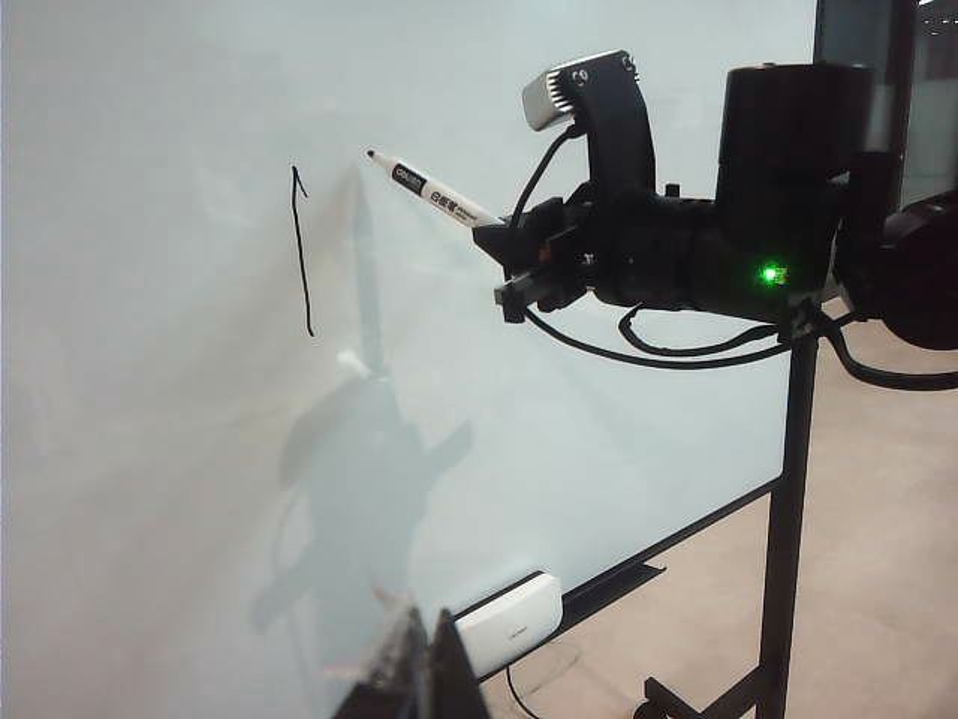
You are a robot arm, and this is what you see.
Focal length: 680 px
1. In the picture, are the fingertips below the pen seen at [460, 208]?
yes
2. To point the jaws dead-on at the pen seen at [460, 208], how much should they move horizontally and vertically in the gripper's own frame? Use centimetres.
left by 1.6; down by 5.1
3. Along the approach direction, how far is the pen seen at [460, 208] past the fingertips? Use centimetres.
38.0
